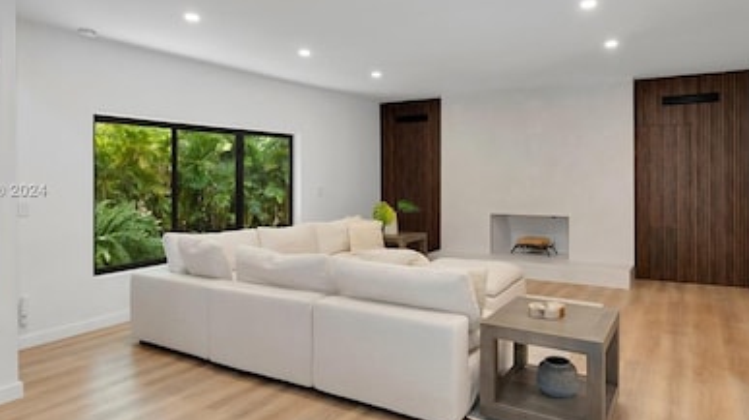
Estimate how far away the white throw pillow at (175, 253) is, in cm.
401.2
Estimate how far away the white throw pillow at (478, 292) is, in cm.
293.0
